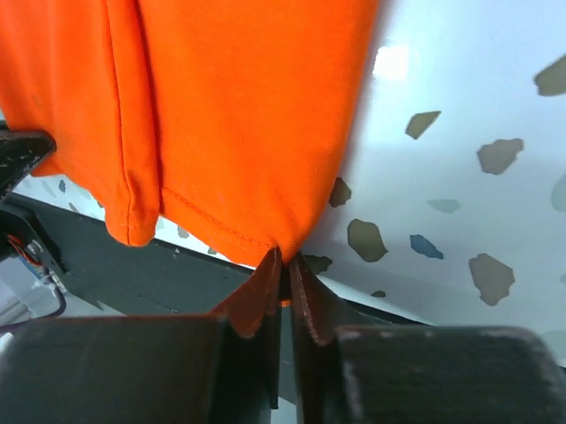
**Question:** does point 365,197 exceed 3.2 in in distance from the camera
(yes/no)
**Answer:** Yes.

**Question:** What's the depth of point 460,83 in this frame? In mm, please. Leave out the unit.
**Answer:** 82

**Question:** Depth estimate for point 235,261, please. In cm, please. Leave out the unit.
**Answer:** 15.5

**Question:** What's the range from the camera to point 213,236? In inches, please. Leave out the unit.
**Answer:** 6.1

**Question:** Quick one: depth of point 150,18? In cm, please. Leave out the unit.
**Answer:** 11.3

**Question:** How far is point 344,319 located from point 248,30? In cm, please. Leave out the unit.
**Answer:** 8.2

